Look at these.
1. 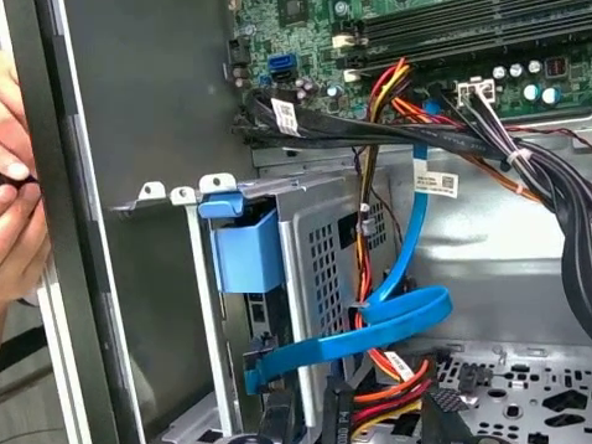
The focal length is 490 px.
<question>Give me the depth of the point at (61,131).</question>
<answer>about 20.7 centimeters</answer>
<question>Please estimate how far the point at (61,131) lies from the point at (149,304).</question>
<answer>about 8.8 centimeters</answer>
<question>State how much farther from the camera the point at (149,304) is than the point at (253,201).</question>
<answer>about 4.5 centimeters</answer>
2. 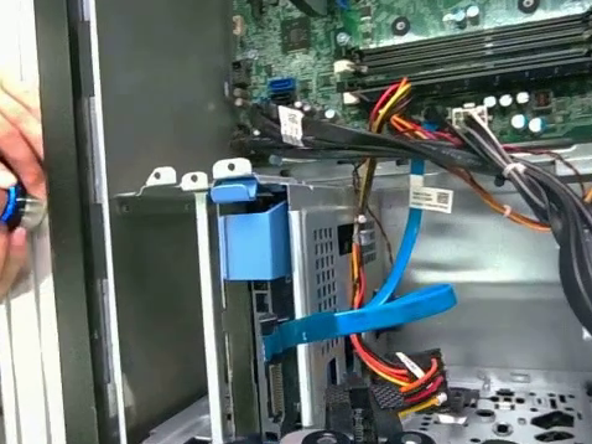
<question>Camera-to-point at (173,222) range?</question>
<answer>about 27.8 centimeters</answer>
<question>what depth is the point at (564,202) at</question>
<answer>about 20.7 centimeters</answer>
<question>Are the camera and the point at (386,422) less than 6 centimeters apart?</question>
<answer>nope</answer>
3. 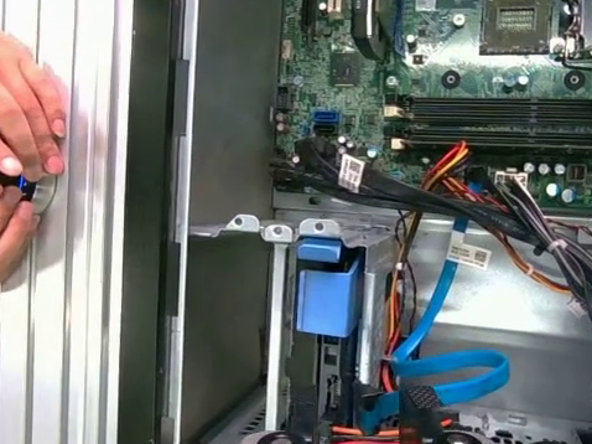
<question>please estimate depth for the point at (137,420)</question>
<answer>about 21.4 centimeters</answer>
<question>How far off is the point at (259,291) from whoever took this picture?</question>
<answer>about 35.4 centimeters</answer>
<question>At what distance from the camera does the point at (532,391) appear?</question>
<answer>about 32.2 centimeters</answer>
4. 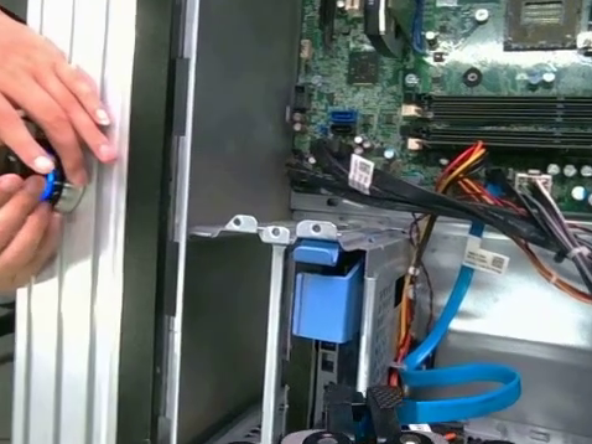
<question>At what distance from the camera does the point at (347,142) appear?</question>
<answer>about 33.4 centimeters</answer>
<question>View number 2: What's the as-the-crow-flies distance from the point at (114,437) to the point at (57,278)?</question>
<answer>about 7.2 centimeters</answer>
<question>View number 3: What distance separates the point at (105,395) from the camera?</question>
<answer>about 43.7 centimeters</answer>
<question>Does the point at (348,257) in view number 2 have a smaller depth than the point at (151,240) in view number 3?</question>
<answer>nope</answer>
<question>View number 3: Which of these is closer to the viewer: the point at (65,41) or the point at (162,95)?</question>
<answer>the point at (162,95)</answer>
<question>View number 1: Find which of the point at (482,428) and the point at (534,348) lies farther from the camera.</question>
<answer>the point at (534,348)</answer>
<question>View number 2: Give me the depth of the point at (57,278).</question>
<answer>about 21.3 centimeters</answer>
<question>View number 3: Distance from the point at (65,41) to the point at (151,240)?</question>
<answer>about 31.1 centimeters</answer>
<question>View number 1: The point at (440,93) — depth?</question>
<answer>about 24.0 centimeters</answer>
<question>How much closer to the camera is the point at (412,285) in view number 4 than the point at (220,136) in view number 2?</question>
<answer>5.9 centimeters</answer>
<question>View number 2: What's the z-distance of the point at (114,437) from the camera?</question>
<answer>about 21.4 centimeters</answer>
